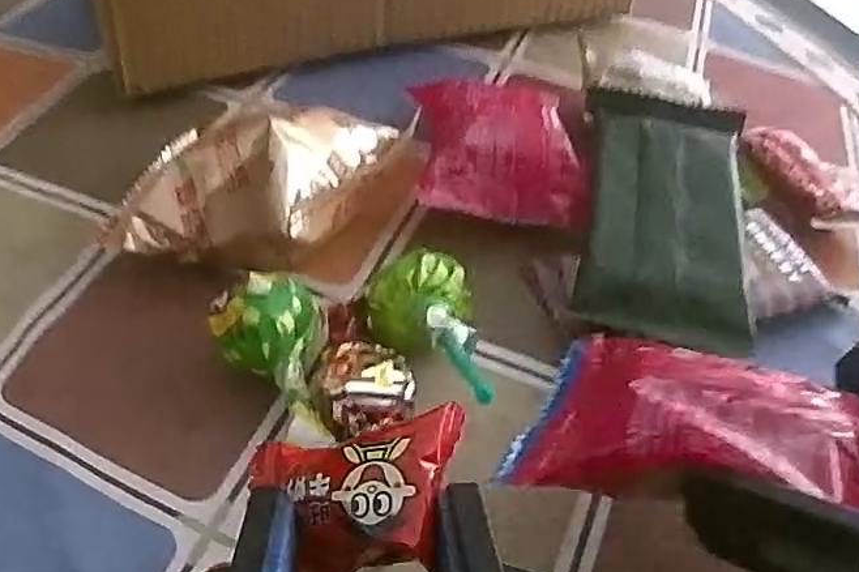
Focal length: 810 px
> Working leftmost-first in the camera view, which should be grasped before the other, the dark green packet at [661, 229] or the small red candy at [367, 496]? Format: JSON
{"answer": "the small red candy"}
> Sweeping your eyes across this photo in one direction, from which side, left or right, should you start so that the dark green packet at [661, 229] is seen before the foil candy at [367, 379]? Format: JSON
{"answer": "right"}
